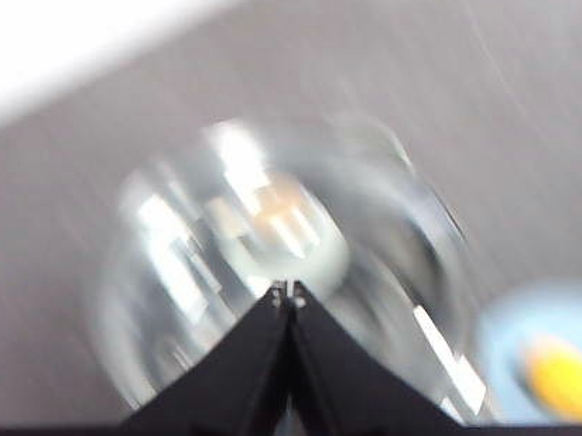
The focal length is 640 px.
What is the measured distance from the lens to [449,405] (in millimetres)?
404

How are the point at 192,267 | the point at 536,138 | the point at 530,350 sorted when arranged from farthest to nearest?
1. the point at 536,138
2. the point at 530,350
3. the point at 192,267

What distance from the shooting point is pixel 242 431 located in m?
0.081

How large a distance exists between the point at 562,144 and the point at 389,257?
0.281 m

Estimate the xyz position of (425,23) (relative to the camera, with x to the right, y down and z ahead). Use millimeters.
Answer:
(171, -248, 802)

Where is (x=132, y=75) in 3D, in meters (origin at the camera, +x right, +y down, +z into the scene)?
(-0.197, -0.177, 0.785)

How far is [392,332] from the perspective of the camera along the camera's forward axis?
48.3cm

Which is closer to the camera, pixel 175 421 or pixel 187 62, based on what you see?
pixel 175 421

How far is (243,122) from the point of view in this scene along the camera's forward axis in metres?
0.715

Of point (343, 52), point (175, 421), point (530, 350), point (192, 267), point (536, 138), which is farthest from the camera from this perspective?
point (343, 52)

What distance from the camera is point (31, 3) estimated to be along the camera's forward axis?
71.4cm

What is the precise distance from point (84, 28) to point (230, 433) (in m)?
0.786

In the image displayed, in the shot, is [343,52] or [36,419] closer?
[36,419]

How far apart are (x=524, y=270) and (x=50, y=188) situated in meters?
0.475

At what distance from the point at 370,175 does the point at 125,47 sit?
19.26 inches

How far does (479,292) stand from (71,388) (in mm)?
343

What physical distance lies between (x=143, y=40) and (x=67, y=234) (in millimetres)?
320

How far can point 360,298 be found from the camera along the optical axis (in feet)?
1.658

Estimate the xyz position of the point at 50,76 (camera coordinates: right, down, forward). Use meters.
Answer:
(-0.298, -0.175, 0.784)

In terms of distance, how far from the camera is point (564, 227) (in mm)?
583

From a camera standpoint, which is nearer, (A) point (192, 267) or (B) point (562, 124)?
(A) point (192, 267)

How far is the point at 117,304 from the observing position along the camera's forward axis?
416 mm

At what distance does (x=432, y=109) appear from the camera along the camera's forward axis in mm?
701
